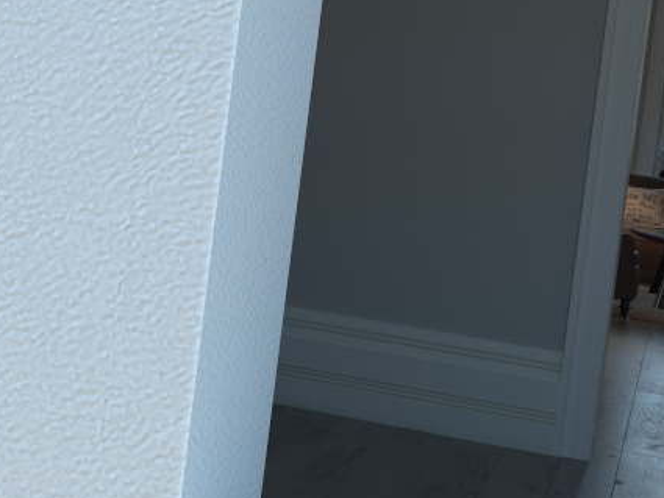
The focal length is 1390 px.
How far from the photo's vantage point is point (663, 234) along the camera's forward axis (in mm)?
9581

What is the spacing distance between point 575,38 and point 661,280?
18.7 ft

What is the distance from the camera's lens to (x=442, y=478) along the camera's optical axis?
4410mm

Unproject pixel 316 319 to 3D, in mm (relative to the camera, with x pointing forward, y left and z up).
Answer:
(5098, 58, -254)

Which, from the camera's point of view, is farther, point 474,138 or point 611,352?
point 611,352

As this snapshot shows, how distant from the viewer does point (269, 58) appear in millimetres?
992

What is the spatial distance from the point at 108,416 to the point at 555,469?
154 inches

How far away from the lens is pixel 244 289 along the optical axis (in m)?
1.02

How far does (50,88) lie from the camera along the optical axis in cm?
95

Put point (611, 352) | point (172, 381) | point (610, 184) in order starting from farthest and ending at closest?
point (611, 352) > point (610, 184) > point (172, 381)

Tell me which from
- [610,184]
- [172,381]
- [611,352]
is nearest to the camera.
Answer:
[172,381]

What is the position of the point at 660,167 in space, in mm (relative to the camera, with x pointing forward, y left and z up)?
(11672, -2738, 685)

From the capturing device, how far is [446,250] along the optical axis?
4980 millimetres

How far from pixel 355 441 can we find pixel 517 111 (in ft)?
4.17

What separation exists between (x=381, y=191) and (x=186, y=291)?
13.5 feet

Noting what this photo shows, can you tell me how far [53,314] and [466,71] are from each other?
4064mm

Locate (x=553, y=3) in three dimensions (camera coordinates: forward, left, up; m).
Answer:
(4.82, -0.78, 0.86)

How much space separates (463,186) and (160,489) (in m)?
4.05

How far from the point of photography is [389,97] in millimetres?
4989

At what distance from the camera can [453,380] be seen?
4.96 metres

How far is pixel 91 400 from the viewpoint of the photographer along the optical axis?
96cm

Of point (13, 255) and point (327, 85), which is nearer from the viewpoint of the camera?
point (13, 255)

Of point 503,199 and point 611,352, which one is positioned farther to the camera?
point 611,352
